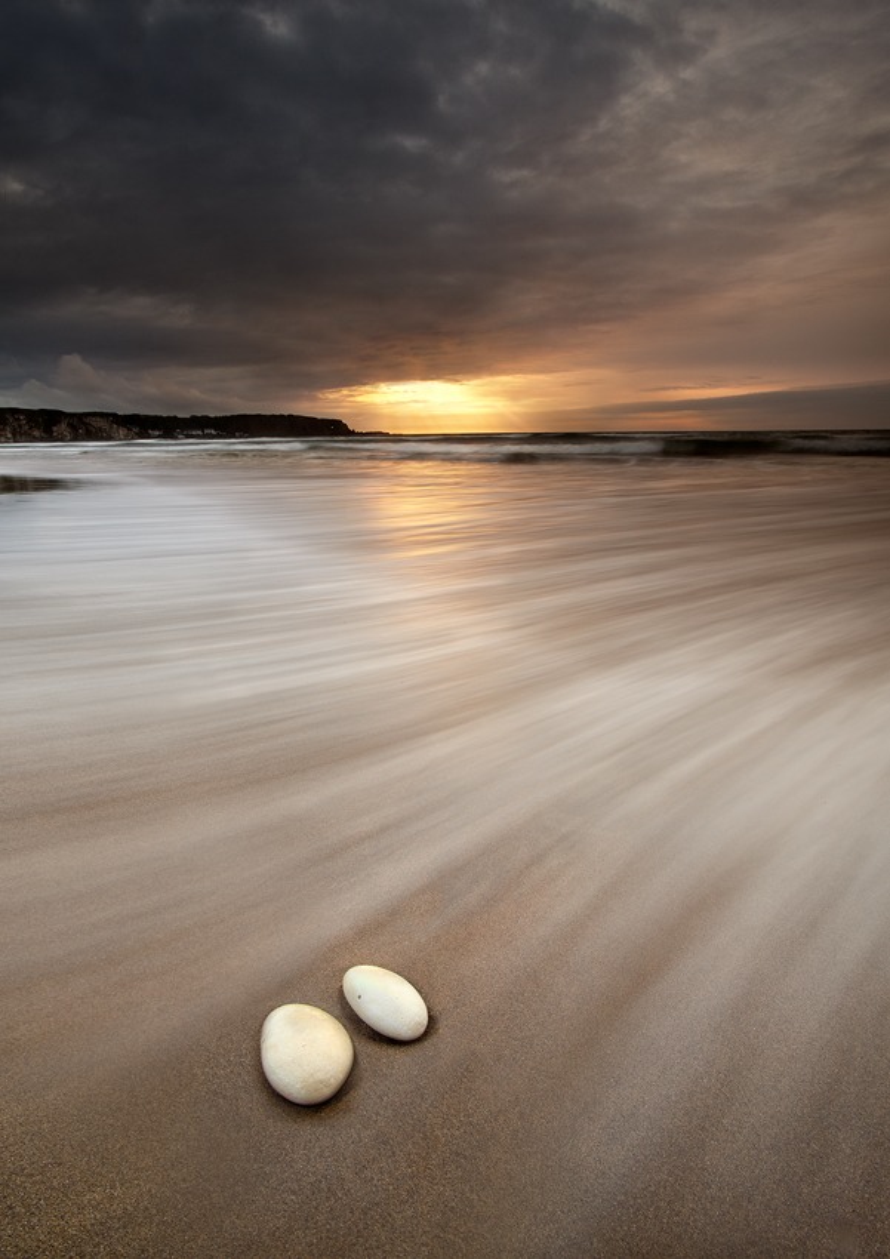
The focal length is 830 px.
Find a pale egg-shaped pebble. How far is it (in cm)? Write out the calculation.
Location: (305, 1053)
Edge pixels: (282, 1006), (326, 1099)
Span in pixels = √((326 - 282)² + (1099 - 1006)²) = 103 px
True span ≈ 11.0 cm
Distance from the camera = focal length × true span / span in pixels = 830 × 11.0 / 103 = 88.6 cm
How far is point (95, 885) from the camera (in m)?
1.163
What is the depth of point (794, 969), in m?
1.048
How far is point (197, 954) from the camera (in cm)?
104.5
